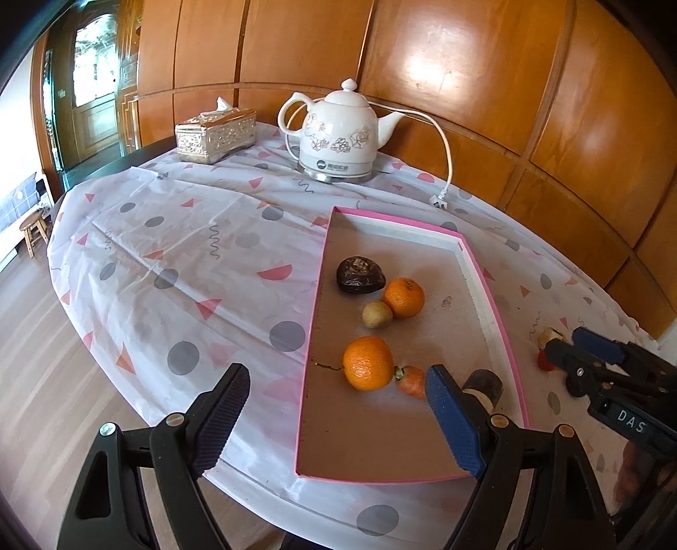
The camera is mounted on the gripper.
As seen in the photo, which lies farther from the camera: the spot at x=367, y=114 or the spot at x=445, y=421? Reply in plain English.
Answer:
The spot at x=367, y=114 is further away.
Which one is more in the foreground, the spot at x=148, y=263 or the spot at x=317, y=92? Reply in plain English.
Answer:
The spot at x=148, y=263 is nearer the lens.
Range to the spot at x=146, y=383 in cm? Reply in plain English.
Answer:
17.7 centimetres or so.
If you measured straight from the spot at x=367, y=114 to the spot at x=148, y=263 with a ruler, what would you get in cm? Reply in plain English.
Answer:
I get 41.0 centimetres.
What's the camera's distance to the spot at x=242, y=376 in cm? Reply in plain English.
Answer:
It's about 10.5 centimetres away.
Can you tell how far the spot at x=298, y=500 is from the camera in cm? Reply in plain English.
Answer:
I'd say 14.1 centimetres.
